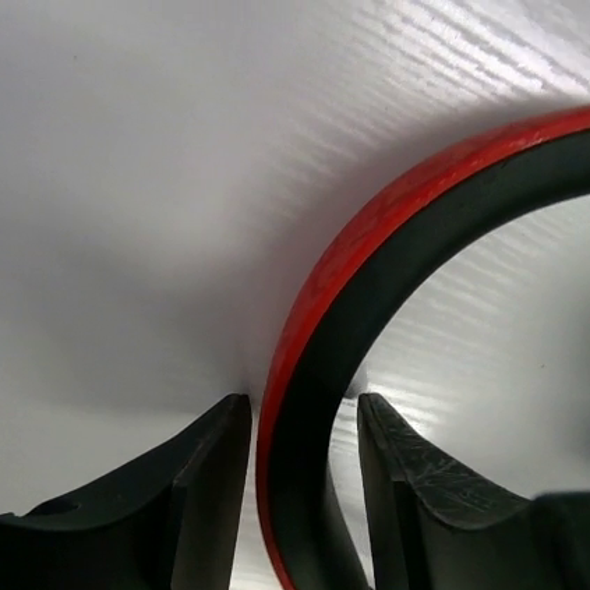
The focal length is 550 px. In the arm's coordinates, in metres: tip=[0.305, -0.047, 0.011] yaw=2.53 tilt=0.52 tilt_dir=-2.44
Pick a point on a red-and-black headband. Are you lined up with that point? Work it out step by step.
Red-and-black headband: at (511, 170)
Going straight down, the gripper lands at: (300, 402)
Offset right in the picture ~ 0.044 m
Offset up in the picture ~ 0.061 m
Picture right, in the arm's axes = (cos(yaw), sin(yaw)) = (cos(2.53), sin(2.53)) = (-0.819, 0.574)
Picture up, in the arm's axes = (-sin(yaw), cos(yaw)) = (-0.574, -0.819)
Move = offset right * picture right + offset up * picture up = 0.044 * (-0.819, 0.574) + 0.061 * (-0.574, -0.819) = (-0.071, -0.025) m
New position = tip + move = (0.305, -0.047) + (-0.071, -0.025) = (0.234, -0.072) m
Length of the move = sqrt((-0.071)**2 + (-0.025)**2) = 0.075 m
Lined up (within 0.02 m)? 0.075 >= 0.02, so no
